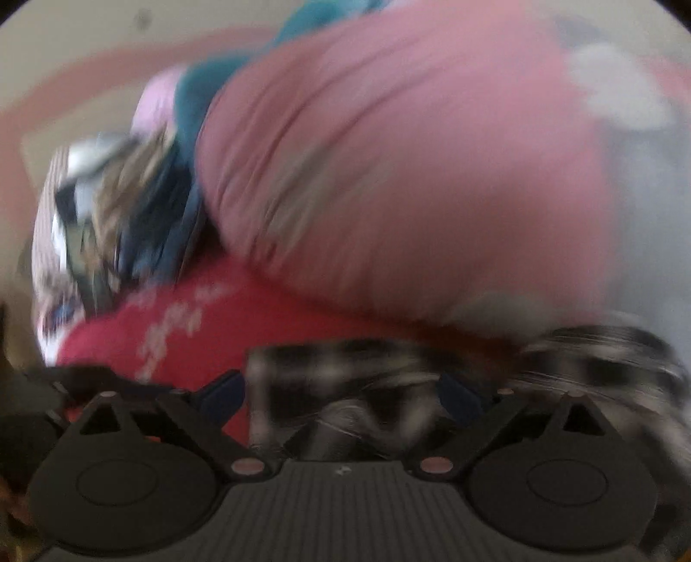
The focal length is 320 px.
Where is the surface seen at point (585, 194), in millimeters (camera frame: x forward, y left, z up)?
(150, -149, 62)

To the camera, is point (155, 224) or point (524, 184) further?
point (155, 224)

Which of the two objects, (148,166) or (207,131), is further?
(148,166)

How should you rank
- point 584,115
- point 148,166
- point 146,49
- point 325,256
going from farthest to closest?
point 146,49, point 148,166, point 325,256, point 584,115

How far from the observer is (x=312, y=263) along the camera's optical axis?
0.899 ft

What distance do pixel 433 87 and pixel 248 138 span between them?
175mm

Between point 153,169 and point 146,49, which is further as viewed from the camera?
point 146,49

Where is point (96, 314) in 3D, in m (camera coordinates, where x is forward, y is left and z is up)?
(0.390, 0.376, -0.029)

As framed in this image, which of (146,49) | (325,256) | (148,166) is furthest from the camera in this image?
(146,49)

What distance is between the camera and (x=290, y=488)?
51 mm

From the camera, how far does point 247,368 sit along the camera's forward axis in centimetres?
26.6

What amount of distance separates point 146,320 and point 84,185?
233 mm

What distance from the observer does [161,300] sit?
38.9 centimetres

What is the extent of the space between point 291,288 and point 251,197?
99 mm

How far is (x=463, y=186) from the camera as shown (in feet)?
0.62

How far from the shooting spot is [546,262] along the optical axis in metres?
0.17

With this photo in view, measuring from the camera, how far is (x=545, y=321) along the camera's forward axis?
0.612 feet

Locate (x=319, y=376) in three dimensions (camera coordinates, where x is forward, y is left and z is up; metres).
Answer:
(0.251, 0.018, -0.064)

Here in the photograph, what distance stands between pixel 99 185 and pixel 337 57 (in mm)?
360

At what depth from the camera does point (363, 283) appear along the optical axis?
10.15 inches

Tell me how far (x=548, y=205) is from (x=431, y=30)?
19.4cm

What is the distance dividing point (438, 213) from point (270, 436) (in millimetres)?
192

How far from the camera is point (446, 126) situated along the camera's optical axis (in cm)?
19.0
